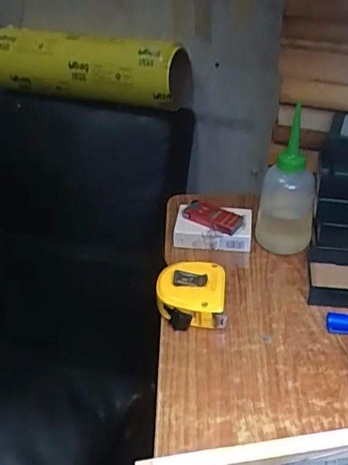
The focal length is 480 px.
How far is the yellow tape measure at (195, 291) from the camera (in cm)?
47.3
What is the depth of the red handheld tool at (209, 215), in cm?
54.9
